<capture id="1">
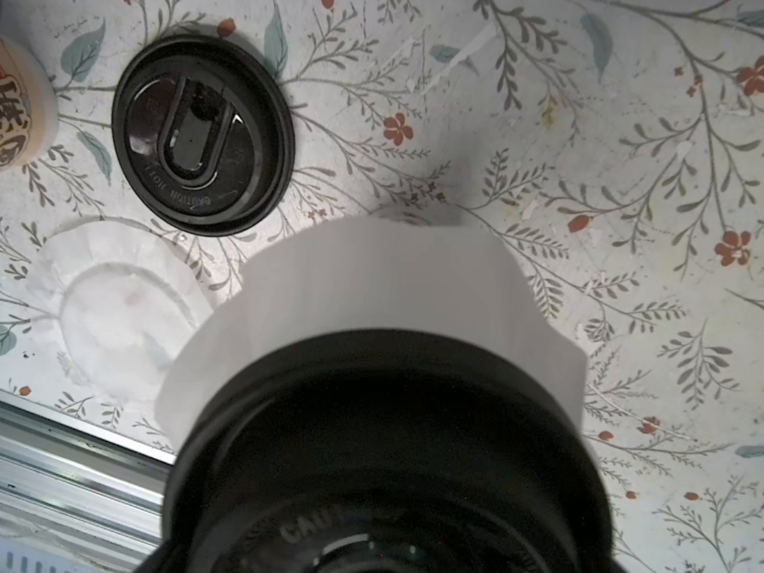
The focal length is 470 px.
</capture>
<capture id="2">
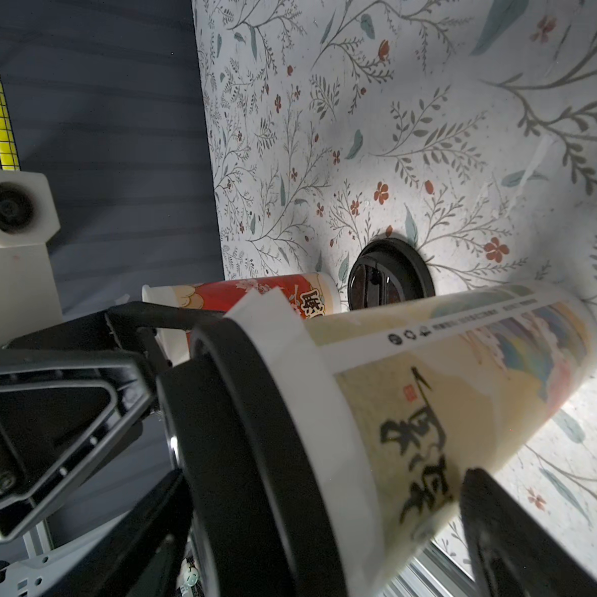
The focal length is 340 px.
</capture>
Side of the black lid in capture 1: left.
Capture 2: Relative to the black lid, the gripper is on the left.
